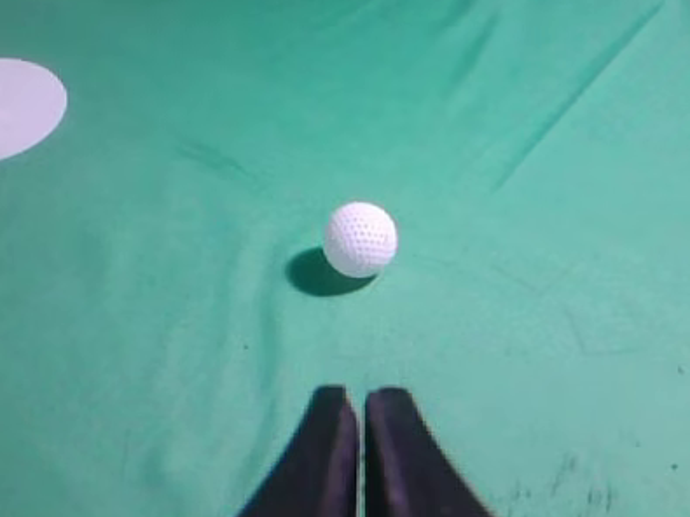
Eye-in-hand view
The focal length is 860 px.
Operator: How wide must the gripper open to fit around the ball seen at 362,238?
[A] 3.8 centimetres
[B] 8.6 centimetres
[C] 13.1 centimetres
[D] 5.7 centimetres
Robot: A
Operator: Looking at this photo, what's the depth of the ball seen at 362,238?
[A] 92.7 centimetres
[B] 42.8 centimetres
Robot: B
